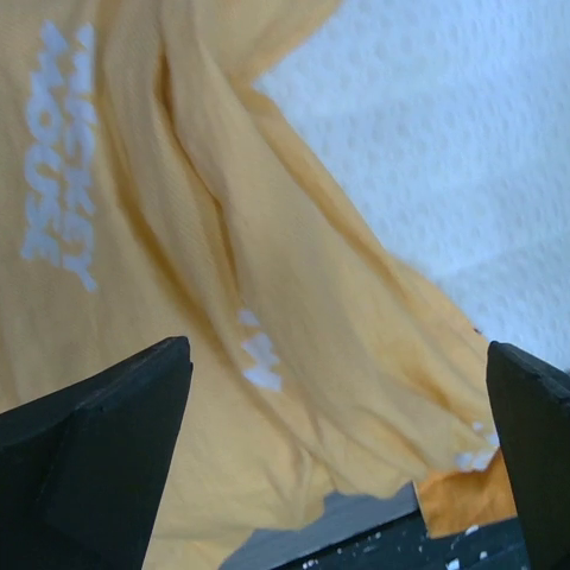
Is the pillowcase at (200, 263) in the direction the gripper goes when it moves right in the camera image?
no

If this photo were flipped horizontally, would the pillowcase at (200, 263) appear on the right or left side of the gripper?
right

